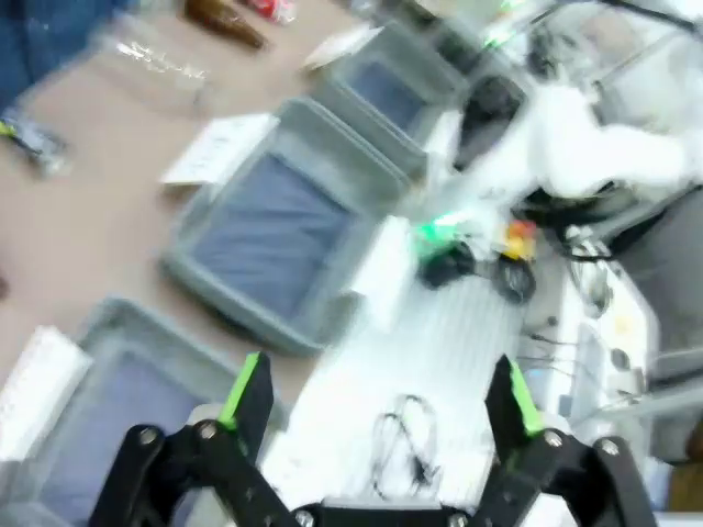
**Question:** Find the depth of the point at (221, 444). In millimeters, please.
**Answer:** About 95 mm.

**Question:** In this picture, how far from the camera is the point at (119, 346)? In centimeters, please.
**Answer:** Its depth is about 38.5 cm.

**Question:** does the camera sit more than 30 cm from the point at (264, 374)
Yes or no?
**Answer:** no

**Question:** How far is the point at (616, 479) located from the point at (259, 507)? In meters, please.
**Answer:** About 0.087 m.

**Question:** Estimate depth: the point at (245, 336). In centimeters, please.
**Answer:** The point at (245, 336) sits about 47.6 cm away.

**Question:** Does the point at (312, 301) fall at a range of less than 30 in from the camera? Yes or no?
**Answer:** yes

